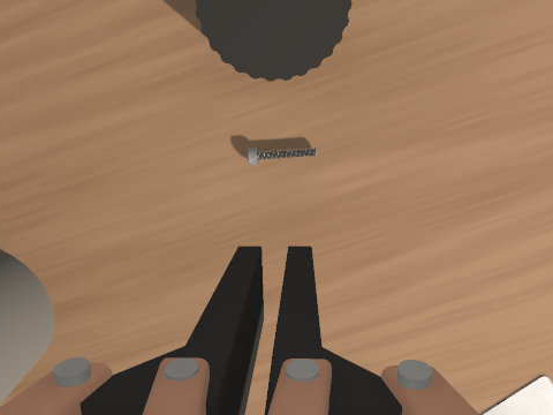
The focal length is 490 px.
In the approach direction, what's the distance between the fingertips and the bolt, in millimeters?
102 mm
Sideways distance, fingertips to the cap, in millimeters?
left: 6 mm
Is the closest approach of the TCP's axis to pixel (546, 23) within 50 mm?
no
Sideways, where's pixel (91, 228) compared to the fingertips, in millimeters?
left: 95 mm
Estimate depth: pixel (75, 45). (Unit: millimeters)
208 mm
